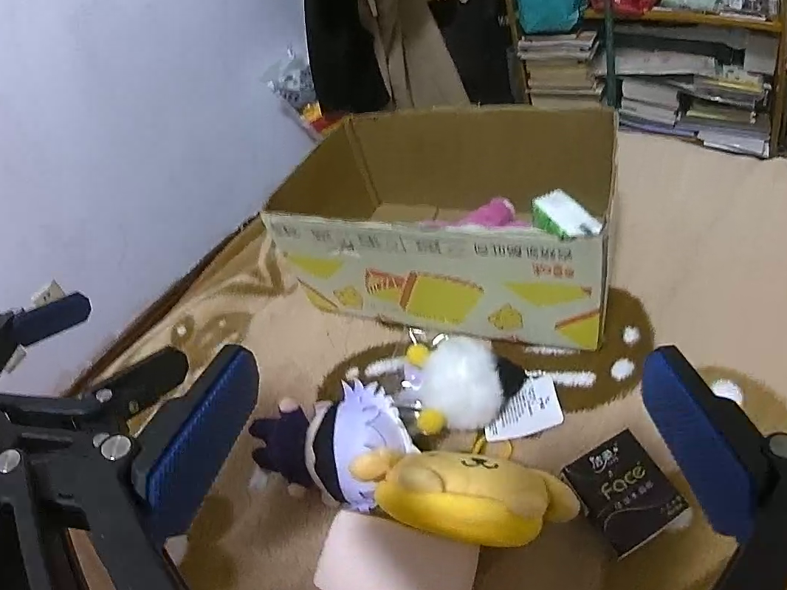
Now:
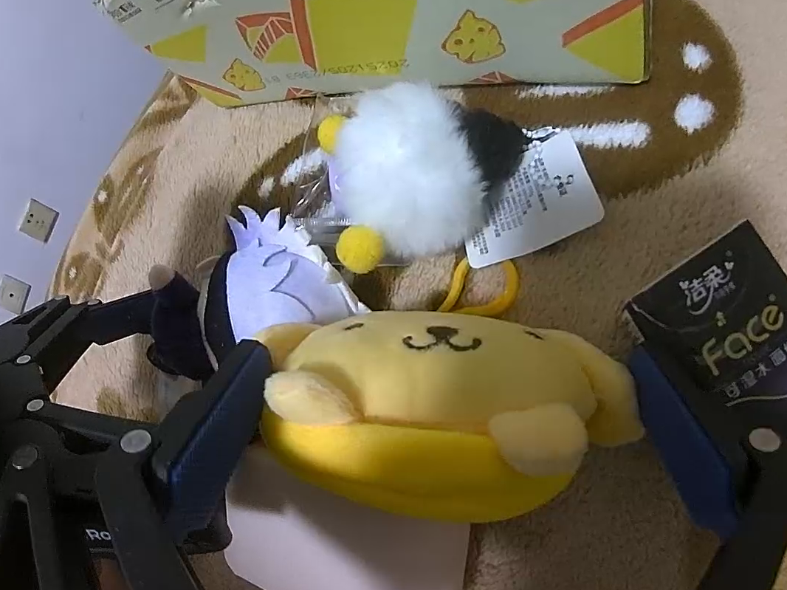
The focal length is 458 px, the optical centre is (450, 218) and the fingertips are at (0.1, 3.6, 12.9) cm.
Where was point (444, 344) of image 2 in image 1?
[481, 465]
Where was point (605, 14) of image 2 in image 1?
[579, 317]
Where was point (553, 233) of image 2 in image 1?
[534, 427]
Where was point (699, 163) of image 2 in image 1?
[620, 397]
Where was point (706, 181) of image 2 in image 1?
[622, 406]
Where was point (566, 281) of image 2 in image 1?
[538, 452]
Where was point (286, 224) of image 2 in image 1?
[379, 392]
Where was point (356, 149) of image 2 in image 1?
[437, 368]
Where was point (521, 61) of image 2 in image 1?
[530, 333]
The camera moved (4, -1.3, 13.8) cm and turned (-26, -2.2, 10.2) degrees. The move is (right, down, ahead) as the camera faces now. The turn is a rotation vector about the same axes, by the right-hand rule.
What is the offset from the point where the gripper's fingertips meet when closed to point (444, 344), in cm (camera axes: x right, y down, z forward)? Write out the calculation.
Match in image 1: (481, 465)
Lens distortion: too large to triangulate
Estimated depth ≈ 10.2 cm
Right of the camera = (x - centre x) * depth / focal length = (444 - 450) * 10.2 / 458 = -0.1 cm
Down from the camera = (y - centre y) * depth / focal length = (344 - 218) * 10.2 / 458 = 2.8 cm
From the fingertips = (right, down, depth) - fingertips = (-0.1, 2.8, 10.2) - (0.1, 3.6, 12.9) = (-0.2, -0.8, -2.7) cm
Is that point where the fingertips would close? maybe
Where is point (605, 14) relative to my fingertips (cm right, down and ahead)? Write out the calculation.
Match in image 1: (579, 317)
Lens distortion: too large to triangulate
Estimated depth ≈ 13.4 cm
Right of the camera ≈ 5.1 cm
Down from the camera ≈ -6.7 cm
From the fingertips = (right, down, depth) - fingertips = (5.1, -6.7, 13.4) - (0.1, 3.6, 12.9) = (5.0, -10.3, 0.5) cm
Is that point where the fingertips would close? no
